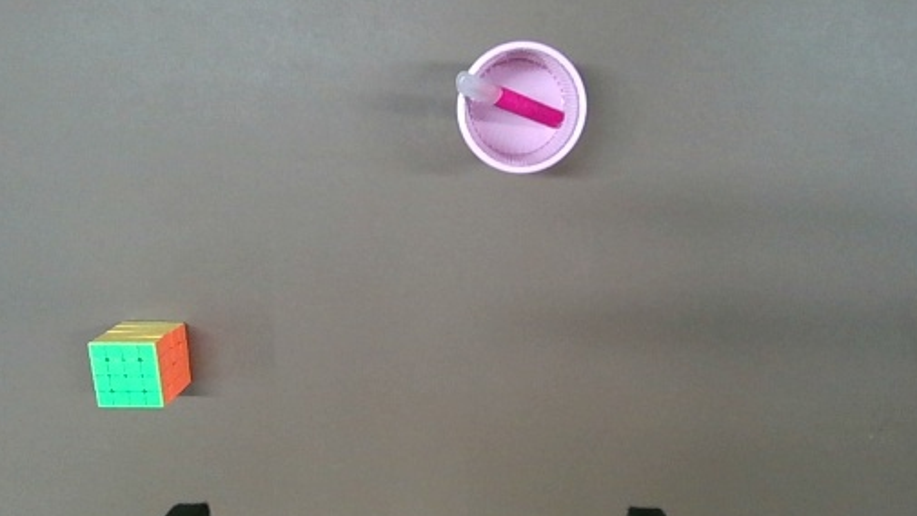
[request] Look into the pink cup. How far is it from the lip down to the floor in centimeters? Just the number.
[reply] 9
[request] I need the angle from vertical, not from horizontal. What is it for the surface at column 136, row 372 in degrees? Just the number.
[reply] 89
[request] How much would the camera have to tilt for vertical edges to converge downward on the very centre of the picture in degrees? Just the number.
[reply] 13
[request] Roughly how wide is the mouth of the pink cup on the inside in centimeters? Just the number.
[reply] 8
